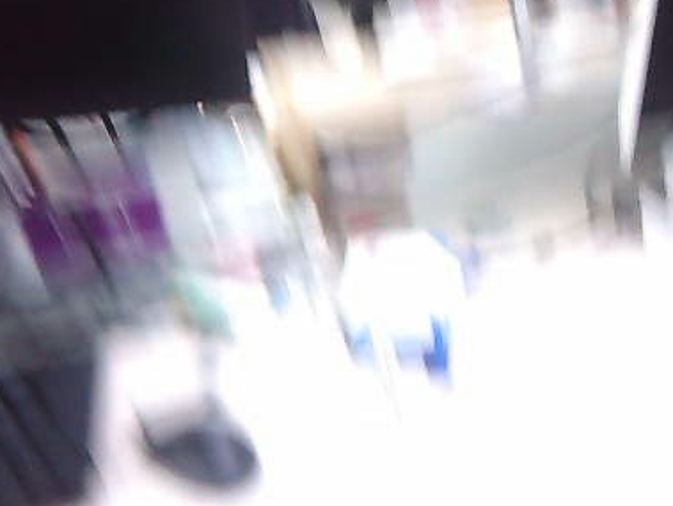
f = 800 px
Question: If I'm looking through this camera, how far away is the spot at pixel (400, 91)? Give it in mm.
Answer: 792 mm

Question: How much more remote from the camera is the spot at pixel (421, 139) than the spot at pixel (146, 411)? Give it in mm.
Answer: 117 mm

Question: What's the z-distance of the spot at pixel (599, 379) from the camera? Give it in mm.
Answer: 642 mm

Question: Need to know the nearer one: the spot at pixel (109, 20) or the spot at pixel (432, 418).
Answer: The spot at pixel (109, 20)

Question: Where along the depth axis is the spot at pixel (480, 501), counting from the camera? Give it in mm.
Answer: 542 mm

